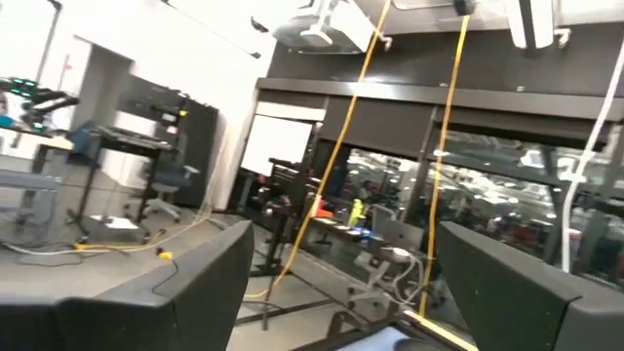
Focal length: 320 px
<question>What is the depth value of the point at (438, 26)?</question>
<answer>approx. 3.43 meters</answer>
<question>Looking at this photo, what's the depth of the point at (603, 57)?</question>
<answer>approx. 2.61 meters</answer>
<question>I'm wondering how far the point at (421, 215) is from the point at (188, 219).</question>
<answer>approx. 3.08 meters</answer>
<question>what's the gap in depth from the point at (43, 198) to the point at (188, 219)</question>
<answer>approx. 1.65 meters</answer>
<question>Is the point at (421, 215) nearer than 2.3 meters to the camera or not? (yes/no)</question>
<answer>no</answer>
<question>Is it more than 2 meters from the camera to the point at (142, 229)? (yes/no)</question>
<answer>yes</answer>
<question>Report the depth value at the point at (131, 25).</question>
<answer>approx. 3.64 meters</answer>
<question>Please estimate how far the point at (43, 198) lies from the point at (438, 26).</question>
<answer>approx. 4.21 meters</answer>
